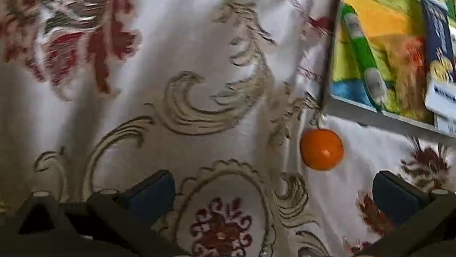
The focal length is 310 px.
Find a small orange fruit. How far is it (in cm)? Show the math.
Position in the image: (322, 149)
Endpoints: (300, 149), (343, 149)
Size in the image = 343 - 300 = 43 px
Real size ≈ 3.5 cm
Distance = focal length · real size / size in the image = 310 · 3.5 / 43 = 25.2 cm
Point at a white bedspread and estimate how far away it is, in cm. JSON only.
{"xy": [104, 59], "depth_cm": 17.5}
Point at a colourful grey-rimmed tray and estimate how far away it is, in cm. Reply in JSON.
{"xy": [360, 115], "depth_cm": 26.6}
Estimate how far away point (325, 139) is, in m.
0.238
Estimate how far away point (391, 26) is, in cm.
33.9
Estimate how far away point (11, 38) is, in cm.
11.2
